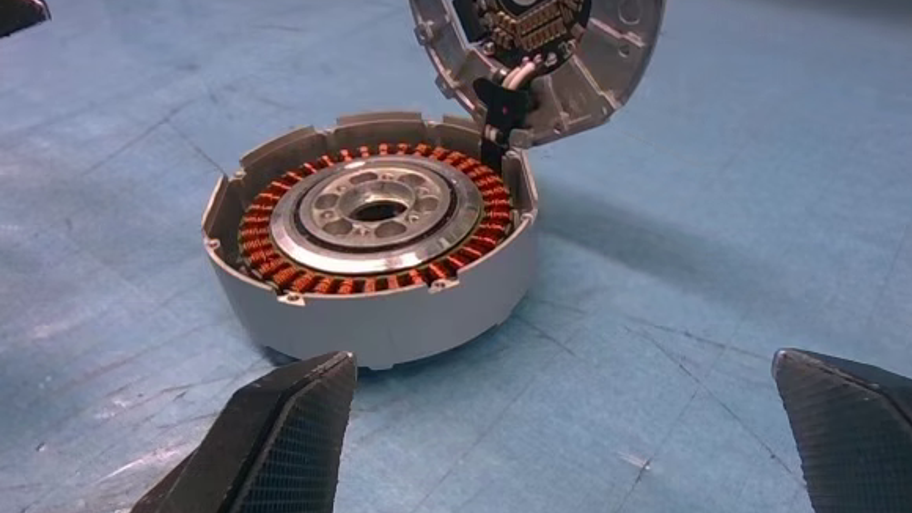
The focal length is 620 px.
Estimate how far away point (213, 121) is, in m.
0.28
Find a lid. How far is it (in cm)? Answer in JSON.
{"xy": [540, 16], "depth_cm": 17.8}
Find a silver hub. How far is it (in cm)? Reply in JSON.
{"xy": [386, 214], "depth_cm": 19.7}
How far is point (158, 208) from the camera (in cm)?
23.5
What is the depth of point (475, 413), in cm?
16.8
